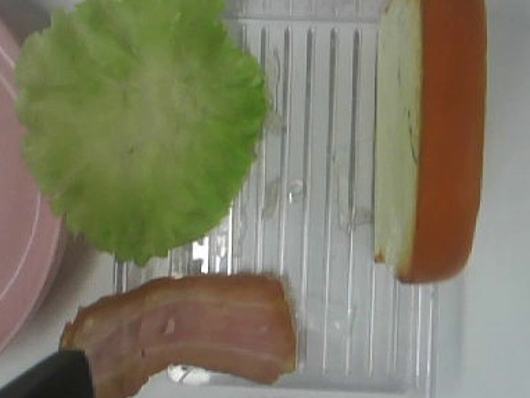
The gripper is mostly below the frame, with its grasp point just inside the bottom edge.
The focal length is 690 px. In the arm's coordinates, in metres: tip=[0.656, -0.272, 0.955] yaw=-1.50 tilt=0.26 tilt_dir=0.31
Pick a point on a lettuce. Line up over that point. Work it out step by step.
Lettuce: pixel (140, 114)
Spot straight below the gripper: (369, 221)
Error right in the picture ≈ -0.094 m
Error up in the picture ≈ 0.049 m
Picture right, in the arm's axes = (cos(yaw), sin(yaw)) = (cos(-1.50), sin(-1.50)) = (0.071, -0.997)
Picture up, in the arm's axes = (-sin(yaw), cos(yaw)) = (0.997, 0.071)
Move = error right × picture right + error up × picture up = -0.094 × (0.071, -0.997) + 0.049 × (0.997, 0.071) = (0.042, 0.097) m
New position = tip + move = (0.656, -0.272) + (0.042, 0.097) = (0.698, -0.175) m
Length of the move = √(0.042² + 0.097²) = 0.106 m
Lined up to begin with (within 0.02 m)? 0.106 ≥ 0.02, so no
